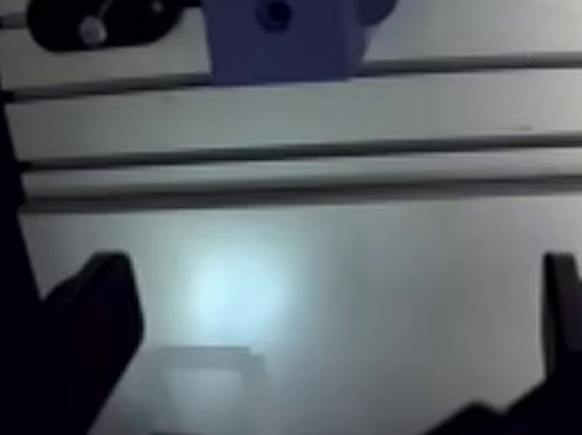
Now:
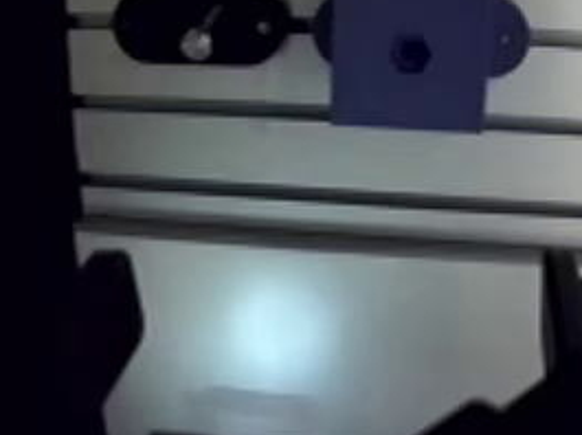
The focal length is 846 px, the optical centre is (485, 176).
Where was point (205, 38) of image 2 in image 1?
[97, 24]
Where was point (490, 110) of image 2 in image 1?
[371, 57]
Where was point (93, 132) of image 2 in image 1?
[24, 122]
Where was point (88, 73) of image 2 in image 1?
[13, 69]
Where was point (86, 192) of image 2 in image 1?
[26, 178]
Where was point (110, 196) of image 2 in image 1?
[47, 179]
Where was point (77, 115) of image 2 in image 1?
[9, 108]
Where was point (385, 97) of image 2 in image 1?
[257, 57]
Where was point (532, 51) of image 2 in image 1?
out of view
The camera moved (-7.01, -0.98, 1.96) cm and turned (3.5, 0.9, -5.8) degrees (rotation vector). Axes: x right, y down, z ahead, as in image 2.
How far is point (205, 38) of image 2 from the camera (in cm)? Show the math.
Match in image 1: (97, 24)
Lens distortion: too large to triangulate
Depth ≈ 41.1 cm
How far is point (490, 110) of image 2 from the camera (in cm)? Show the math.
Match in image 1: (371, 57)
Lens distortion: small
With the camera's turn undone = (371, 57) rotated by (-3.5, -0.9, 5.8) degrees = (368, 98)
Shift in x = 368 − 490 = -122 px
Pixels from centre = 368 − 485 = -117 px
Depth = (focal length × move right − pixels from centre × move ahead) / shift = (846 × (-7.01) − (-117) × 1.96) / (-122) = (-5930.46 − (-229.32)) / (-122) = -5701.14 / (-122) = 46.7 cm
